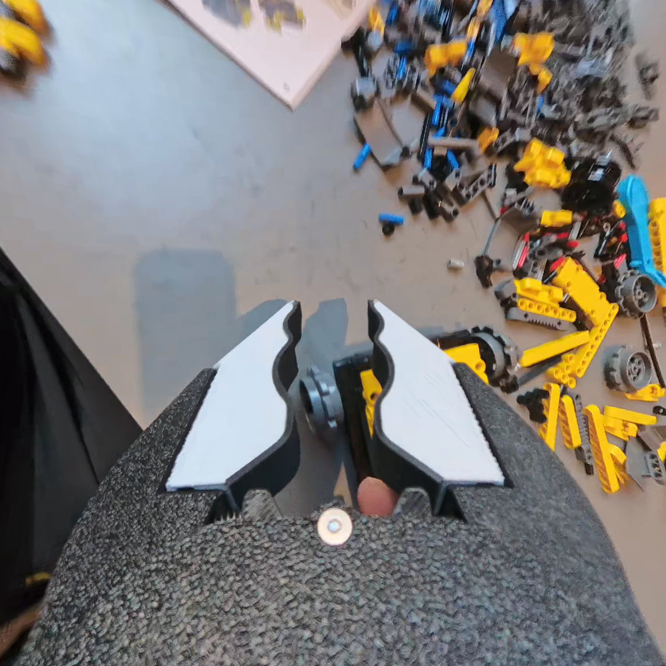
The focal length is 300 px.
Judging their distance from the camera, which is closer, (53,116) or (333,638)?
(333,638)

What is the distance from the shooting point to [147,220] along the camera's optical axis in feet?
0.521

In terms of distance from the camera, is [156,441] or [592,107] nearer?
[156,441]

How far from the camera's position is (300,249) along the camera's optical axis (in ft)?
0.592

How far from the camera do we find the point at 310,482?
0.177 m

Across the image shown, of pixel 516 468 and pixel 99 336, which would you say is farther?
pixel 99 336

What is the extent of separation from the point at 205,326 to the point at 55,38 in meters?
0.156

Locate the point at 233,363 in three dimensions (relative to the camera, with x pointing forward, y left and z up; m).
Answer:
(0.095, 0.032, -0.010)

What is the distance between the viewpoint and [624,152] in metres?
0.258

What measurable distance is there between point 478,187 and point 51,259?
0.254 meters

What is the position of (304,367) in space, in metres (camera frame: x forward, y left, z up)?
(0.179, 0.018, -0.021)

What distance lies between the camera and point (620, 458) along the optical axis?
23.7 cm

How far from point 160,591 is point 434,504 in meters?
0.052

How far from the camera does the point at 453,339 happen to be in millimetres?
171

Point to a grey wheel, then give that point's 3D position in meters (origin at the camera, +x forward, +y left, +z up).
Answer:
(319,402), at (0.147, 0.007, -0.035)

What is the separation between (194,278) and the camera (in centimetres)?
16.4

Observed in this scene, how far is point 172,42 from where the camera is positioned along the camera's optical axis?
0.537 feet
